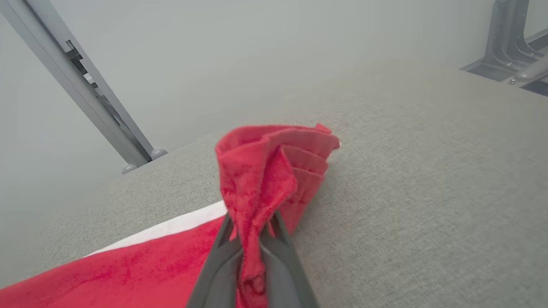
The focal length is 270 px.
Seen from the camera, of point x=250, y=34 and the red cloth at x=90, y=301 the further one is point x=250, y=34.
Point x=324, y=239 is at a depth of 165 mm.
Seen from the camera, point x=362, y=188 lies at a depth of 190 mm.
The camera depth at point x=386, y=100 is 275 mm.
Of point x=3, y=264 and point x=229, y=100, the more distant from the viewpoint is point x=229, y=100.
Going straight from point x=229, y=100 to the red cloth at x=90, y=301 covers 518 mm.
